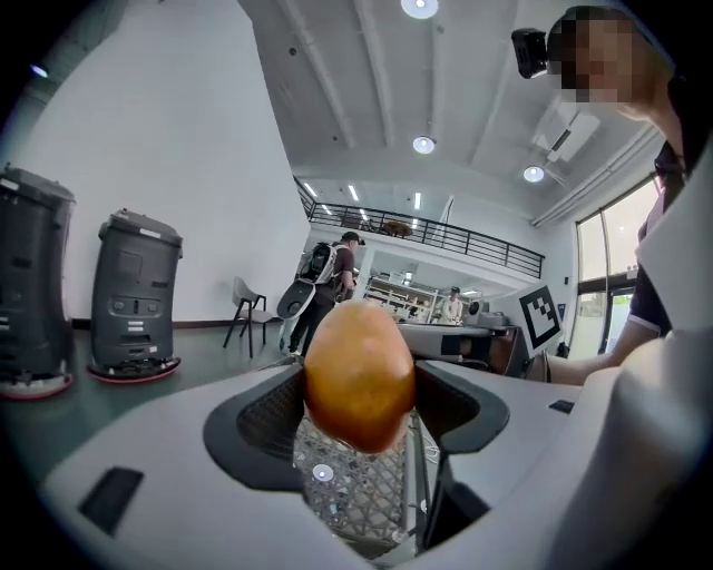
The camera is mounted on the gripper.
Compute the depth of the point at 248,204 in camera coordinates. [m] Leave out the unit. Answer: 1.847
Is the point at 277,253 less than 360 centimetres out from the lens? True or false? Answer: true
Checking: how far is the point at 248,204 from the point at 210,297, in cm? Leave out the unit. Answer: 129.6
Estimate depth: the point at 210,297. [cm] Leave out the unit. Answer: 170.2
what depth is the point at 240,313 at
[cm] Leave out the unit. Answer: 157.4
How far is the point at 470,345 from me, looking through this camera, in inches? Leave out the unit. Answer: 6.3
